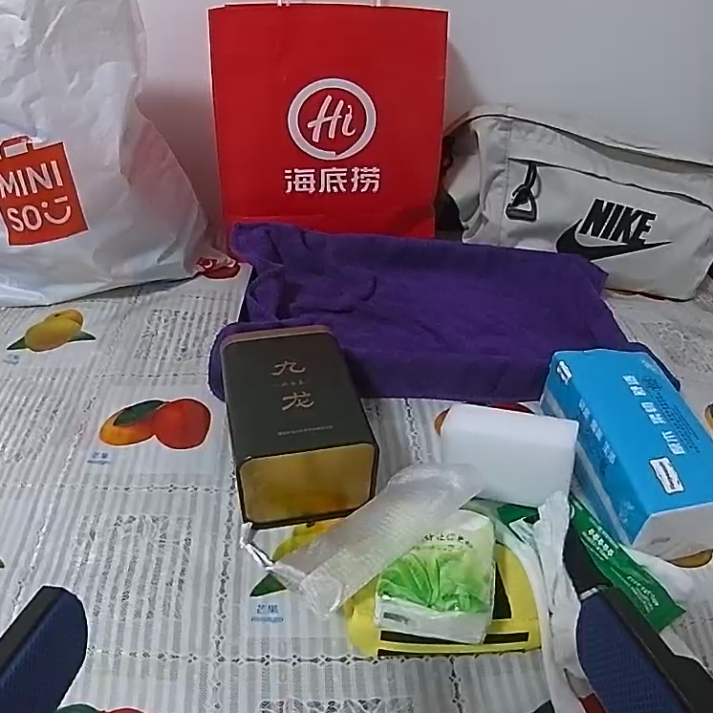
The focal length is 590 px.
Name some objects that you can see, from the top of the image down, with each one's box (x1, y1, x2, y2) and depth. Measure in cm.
1. purple towel: [209, 223, 632, 402]; 52.0 cm
2. white sponge: [441, 404, 578, 508]; 32.7 cm
3. white plastic bag: [270, 463, 481, 615]; 30.6 cm
4. green tissue pack: [375, 510, 495, 644]; 26.0 cm

